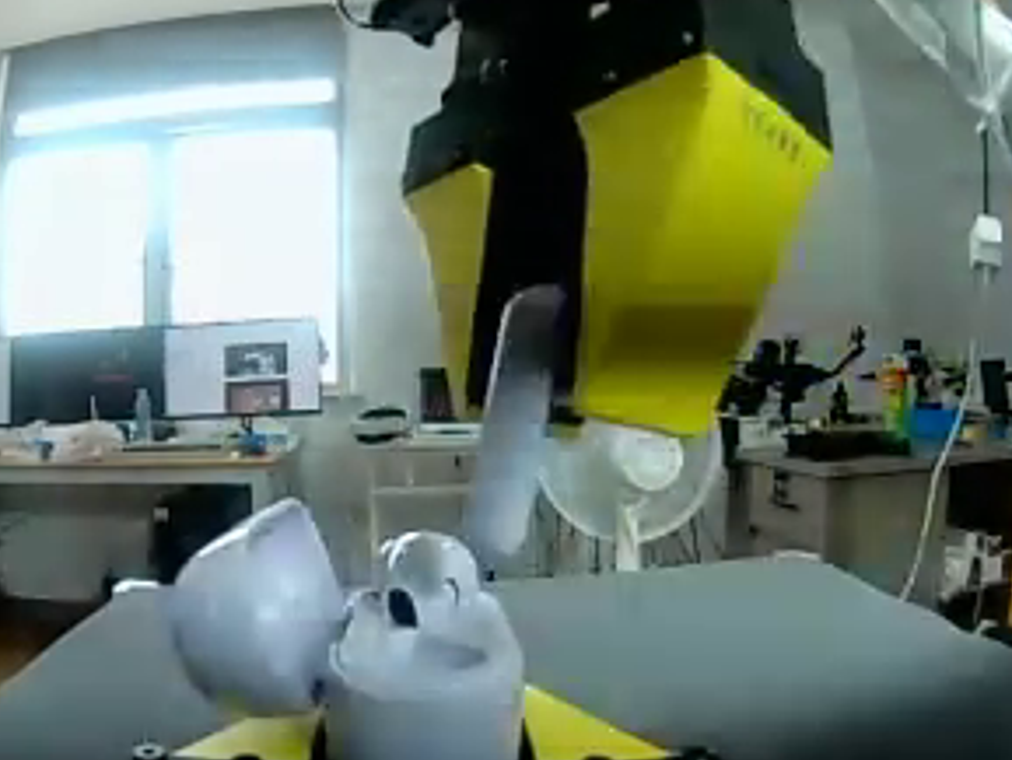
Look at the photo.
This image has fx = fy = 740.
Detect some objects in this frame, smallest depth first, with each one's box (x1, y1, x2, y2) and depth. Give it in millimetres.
1. white electric fan: [539, 420, 721, 571]; 1163 mm
2. computer monitor: [11, 326, 168, 424]; 2527 mm
3. computer monitor: [165, 319, 322, 420]; 2568 mm

